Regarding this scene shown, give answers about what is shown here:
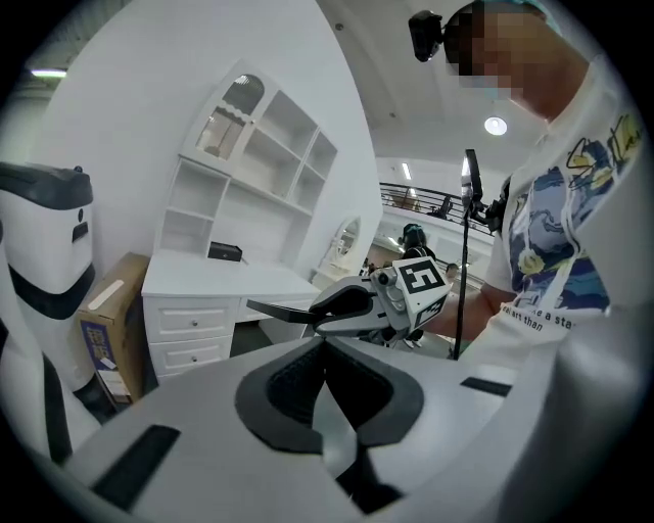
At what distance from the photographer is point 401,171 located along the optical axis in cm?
469.6

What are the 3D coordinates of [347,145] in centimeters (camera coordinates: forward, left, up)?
(154.0, -25.4, 135.8)

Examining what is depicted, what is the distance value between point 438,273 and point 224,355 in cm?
97.3

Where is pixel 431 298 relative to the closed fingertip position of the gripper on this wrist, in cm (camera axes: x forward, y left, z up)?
(5.7, -12.3, 0.7)

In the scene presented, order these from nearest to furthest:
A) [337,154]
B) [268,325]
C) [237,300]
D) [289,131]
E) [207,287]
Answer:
1. [207,287]
2. [237,300]
3. [289,131]
4. [337,154]
5. [268,325]

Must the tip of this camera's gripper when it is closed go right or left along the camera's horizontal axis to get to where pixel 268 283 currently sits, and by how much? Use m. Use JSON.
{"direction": "left", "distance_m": 0.352}

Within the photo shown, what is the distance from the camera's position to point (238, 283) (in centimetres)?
71.3

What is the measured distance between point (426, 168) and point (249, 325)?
250.78 inches

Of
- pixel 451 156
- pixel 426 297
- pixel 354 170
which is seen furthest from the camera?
pixel 451 156

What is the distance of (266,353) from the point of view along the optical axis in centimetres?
7.7

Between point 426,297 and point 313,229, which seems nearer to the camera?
point 426,297

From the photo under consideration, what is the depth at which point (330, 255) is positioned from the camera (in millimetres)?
2047

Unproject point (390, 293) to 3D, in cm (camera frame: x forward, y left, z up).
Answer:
(20.6, -9.1, -4.5)

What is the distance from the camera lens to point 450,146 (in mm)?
3195

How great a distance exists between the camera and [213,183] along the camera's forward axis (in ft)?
2.625

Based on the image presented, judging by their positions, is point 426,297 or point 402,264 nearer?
point 426,297

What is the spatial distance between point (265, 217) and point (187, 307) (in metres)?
0.917

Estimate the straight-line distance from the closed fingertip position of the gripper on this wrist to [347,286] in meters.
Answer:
0.126

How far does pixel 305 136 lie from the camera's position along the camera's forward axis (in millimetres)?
987

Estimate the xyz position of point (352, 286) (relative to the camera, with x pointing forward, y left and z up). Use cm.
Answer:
(23.2, -4.0, -3.8)

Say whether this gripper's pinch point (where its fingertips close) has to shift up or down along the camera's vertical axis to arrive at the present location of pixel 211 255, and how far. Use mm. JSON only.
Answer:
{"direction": "up", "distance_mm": 89}

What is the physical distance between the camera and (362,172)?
1.948m

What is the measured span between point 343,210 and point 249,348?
1.908 m

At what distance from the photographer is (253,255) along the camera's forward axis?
1.238m

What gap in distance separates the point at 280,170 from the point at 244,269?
79.4 cm

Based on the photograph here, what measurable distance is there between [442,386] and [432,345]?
3.874 m

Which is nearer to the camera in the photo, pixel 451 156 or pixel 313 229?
pixel 313 229
